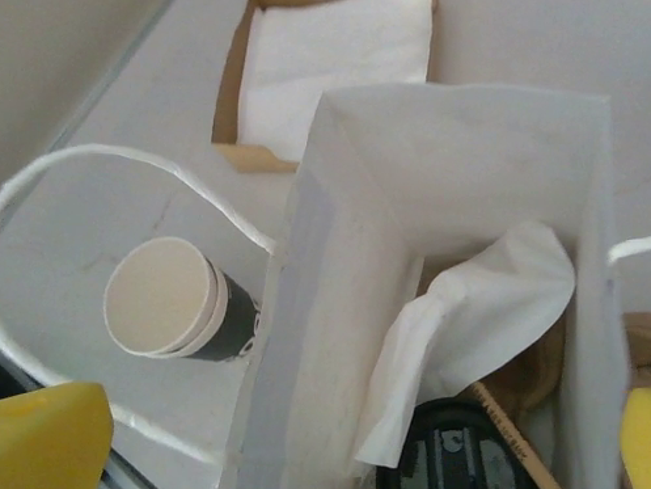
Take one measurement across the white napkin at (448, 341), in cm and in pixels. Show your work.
Actual size ≈ 14.6 cm
Opposite edges: (360, 420), (559, 244)
Apparent size = √((559 - 360)² + (420 - 244)²) = 266 px
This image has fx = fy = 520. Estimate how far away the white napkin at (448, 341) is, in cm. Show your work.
Depth = focal length · actual size / apparent size = 520 · 14.6 / 266 = 28.5 cm
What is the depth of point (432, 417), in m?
0.285
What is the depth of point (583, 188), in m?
0.244
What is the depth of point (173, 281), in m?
0.371
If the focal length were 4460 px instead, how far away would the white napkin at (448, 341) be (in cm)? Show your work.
Depth = focal length · actual size / apparent size = 4460 · 14.6 / 266 = 244.8 cm
